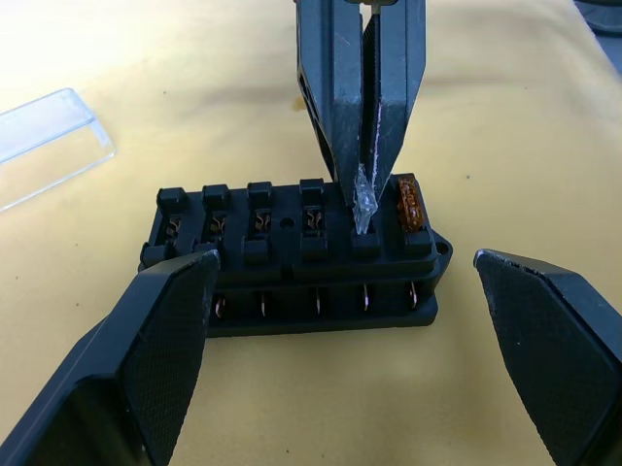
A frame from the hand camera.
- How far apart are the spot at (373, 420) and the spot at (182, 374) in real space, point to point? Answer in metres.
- 0.060m
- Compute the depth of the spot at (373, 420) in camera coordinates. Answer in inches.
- 4.3in
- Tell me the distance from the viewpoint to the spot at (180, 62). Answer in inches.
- 9.1in
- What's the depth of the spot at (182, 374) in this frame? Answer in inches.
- 3.0in
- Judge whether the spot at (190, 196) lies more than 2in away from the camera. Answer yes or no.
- yes
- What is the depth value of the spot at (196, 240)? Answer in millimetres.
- 119mm
